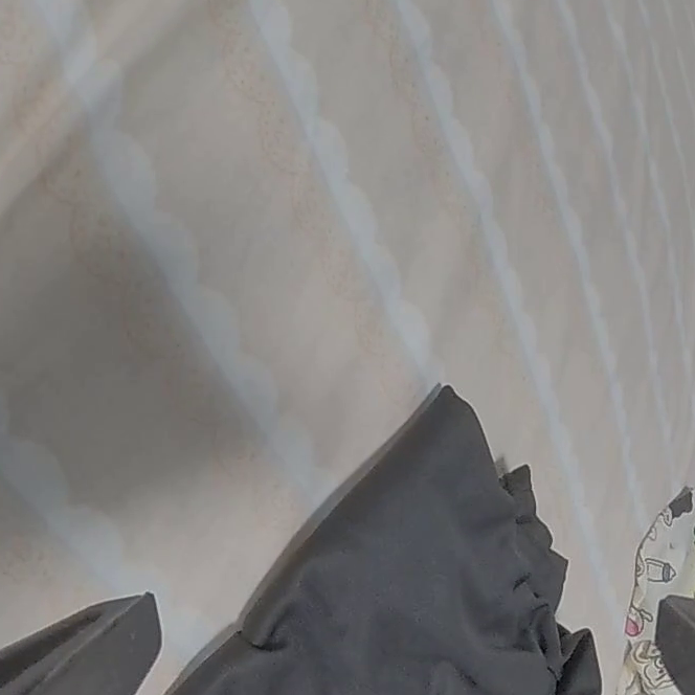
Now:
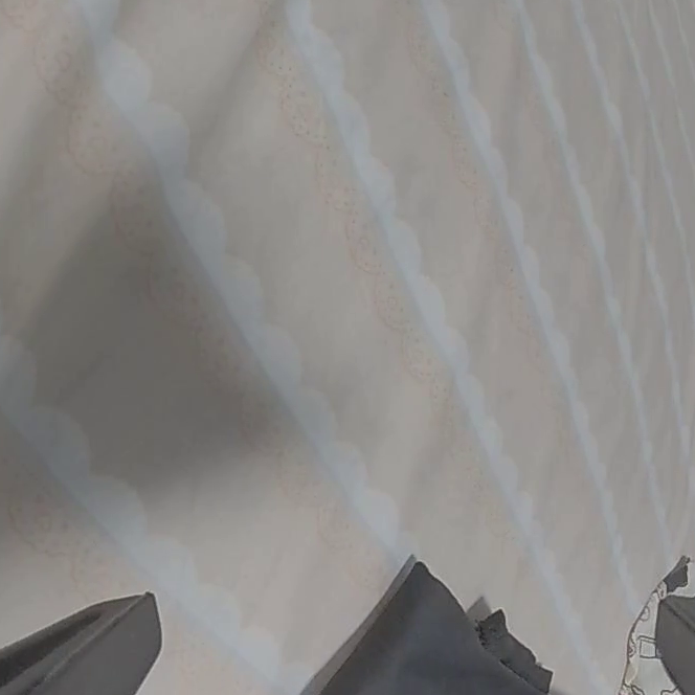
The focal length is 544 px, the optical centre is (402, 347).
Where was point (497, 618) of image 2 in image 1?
[522, 473]
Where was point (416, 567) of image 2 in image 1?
[444, 390]
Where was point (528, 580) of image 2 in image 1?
[546, 458]
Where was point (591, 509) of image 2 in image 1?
[603, 398]
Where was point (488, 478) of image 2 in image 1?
[509, 327]
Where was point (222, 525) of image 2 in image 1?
[268, 292]
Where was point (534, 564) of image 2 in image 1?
[550, 437]
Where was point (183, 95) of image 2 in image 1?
out of view
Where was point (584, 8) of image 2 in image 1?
out of view
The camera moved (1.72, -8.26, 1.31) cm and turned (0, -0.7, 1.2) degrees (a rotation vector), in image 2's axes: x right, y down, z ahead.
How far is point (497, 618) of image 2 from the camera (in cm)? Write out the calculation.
Match in image 1: (522, 473)
Lens distortion: too large to triangulate
Depth ≈ 28.2 cm
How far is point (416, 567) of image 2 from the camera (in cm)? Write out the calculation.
Match in image 1: (444, 390)
Lens distortion: too large to triangulate
Depth ≈ 24.4 cm
